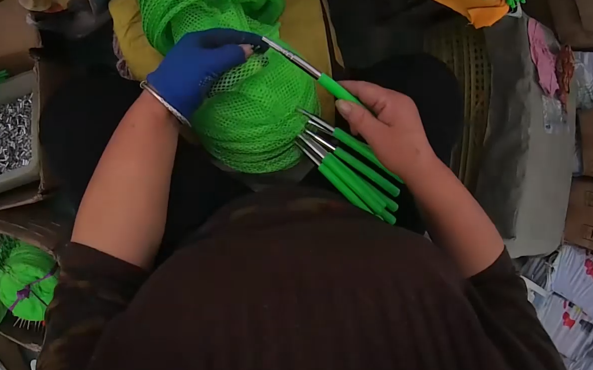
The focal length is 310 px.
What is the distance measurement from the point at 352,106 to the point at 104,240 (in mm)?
271

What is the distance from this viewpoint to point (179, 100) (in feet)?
0.89

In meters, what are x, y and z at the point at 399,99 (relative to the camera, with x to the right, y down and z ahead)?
(0.103, -0.085, 0.283)

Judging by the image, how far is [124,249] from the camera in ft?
0.79

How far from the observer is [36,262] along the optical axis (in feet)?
1.56

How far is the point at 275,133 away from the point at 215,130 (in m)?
0.08

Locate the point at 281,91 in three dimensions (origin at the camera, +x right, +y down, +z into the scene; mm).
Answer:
(-15, -112, 358)

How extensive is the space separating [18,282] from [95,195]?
0.47m

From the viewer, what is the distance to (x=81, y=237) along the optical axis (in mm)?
238

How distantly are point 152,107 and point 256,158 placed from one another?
0.19m

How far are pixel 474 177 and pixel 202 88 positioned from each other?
66.0cm

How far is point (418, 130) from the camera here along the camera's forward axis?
291mm

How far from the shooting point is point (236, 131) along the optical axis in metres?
0.38

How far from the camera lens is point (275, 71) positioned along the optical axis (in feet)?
1.12

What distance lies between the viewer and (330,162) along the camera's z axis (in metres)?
0.41

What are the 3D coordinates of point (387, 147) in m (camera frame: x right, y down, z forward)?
(0.089, -0.037, 0.288)

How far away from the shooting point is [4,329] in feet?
1.65
